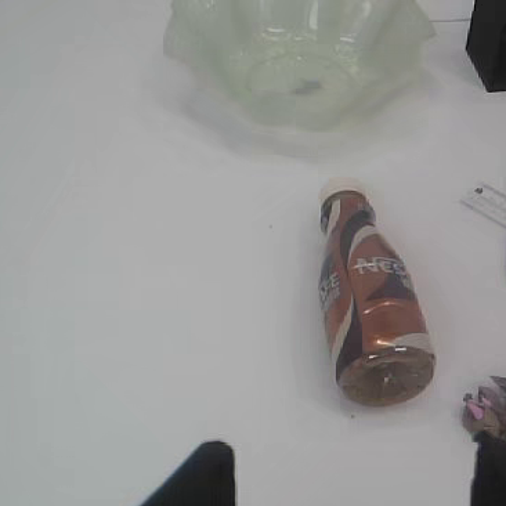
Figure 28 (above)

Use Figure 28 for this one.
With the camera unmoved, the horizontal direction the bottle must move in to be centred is left.
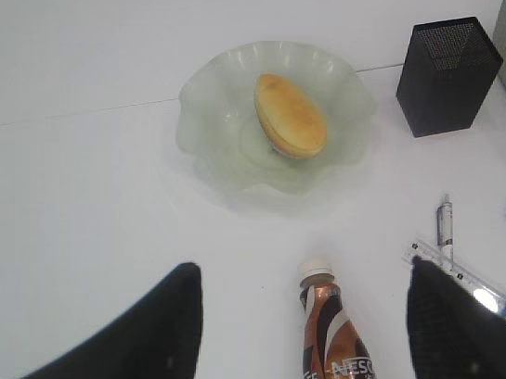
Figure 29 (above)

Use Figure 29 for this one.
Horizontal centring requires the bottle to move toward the left.
